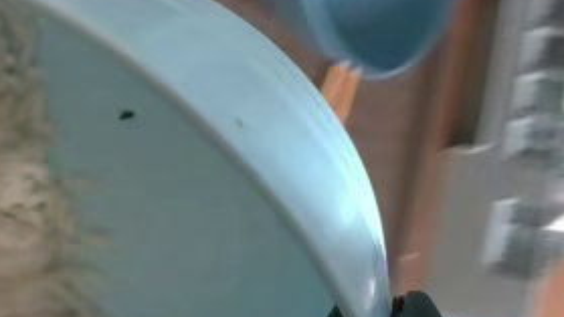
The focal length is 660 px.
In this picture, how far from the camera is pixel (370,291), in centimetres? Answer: Approximately 7.7 cm.
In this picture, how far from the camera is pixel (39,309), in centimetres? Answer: Approximately 13.7 cm.
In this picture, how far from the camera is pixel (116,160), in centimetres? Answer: Approximately 12.5 cm.
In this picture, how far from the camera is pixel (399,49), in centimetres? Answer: Approximately 33.5 cm.
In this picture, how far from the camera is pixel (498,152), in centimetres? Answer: Approximately 55.1 cm.
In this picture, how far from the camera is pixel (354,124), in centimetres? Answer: Approximately 40.6 cm.
